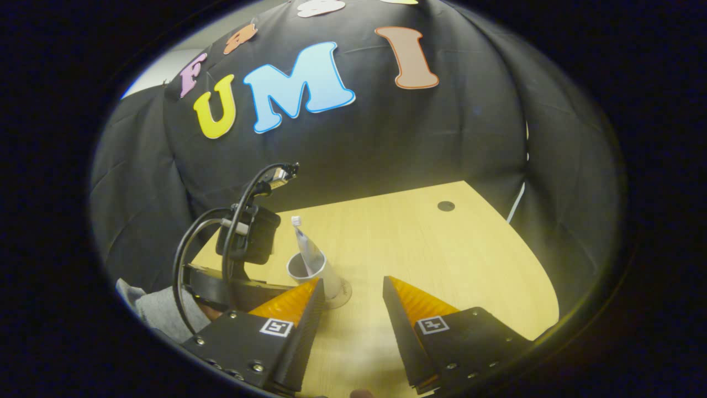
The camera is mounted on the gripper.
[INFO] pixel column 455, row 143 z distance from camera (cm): 49.1
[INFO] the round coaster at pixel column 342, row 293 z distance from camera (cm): 32.8
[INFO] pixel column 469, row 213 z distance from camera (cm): 43.9
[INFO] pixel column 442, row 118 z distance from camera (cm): 44.7
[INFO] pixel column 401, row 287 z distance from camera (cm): 12.6
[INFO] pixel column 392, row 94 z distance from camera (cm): 42.0
